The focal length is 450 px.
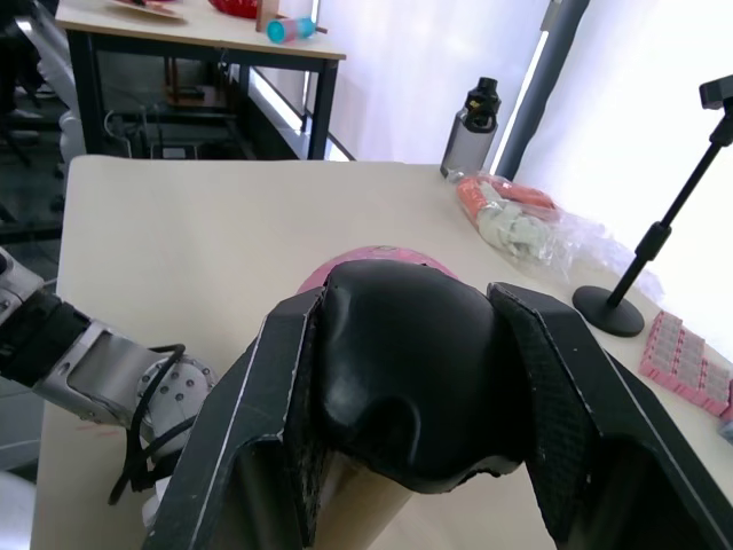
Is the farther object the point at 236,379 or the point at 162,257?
the point at 162,257

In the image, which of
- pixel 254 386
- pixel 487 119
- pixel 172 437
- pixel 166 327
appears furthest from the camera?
pixel 487 119

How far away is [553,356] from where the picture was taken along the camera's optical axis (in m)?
0.067

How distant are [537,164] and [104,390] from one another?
3.308ft

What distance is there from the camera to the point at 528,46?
3.396 ft

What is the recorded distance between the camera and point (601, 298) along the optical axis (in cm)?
66.1

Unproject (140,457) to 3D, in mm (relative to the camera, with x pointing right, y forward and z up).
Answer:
(-150, 295, -124)

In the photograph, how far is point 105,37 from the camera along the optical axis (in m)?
1.240

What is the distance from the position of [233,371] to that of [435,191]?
853mm

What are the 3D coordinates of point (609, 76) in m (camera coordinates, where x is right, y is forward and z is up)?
(0.490, 0.885, 0.392)

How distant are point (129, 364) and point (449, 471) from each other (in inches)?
13.00

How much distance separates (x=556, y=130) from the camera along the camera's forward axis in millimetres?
1006

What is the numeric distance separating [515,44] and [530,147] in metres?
0.251

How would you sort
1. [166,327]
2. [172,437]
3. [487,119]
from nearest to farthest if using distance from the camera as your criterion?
[172,437]
[166,327]
[487,119]

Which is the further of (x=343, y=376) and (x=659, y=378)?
(x=659, y=378)

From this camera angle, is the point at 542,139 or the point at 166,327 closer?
the point at 166,327

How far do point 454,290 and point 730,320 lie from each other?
2.896 feet

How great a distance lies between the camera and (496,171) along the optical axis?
3.708 feet

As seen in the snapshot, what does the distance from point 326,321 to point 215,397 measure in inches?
0.93

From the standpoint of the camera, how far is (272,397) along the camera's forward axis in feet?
0.204

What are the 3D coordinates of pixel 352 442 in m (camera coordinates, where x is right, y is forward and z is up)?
(-0.002, 0.067, -0.026)

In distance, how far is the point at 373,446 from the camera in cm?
6.7

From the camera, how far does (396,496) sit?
0.090 metres
